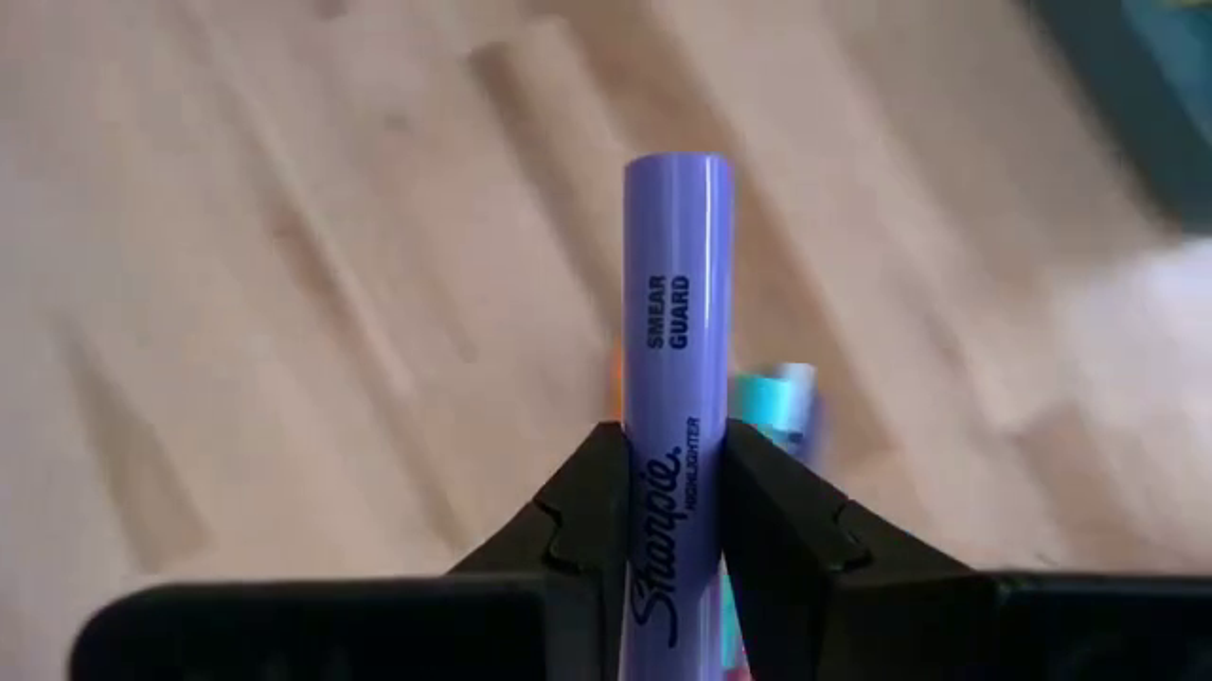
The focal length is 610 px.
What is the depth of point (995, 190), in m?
0.263
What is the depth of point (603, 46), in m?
0.257
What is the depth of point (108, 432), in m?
0.249
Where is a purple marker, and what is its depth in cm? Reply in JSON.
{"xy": [677, 360], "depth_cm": 8.9}
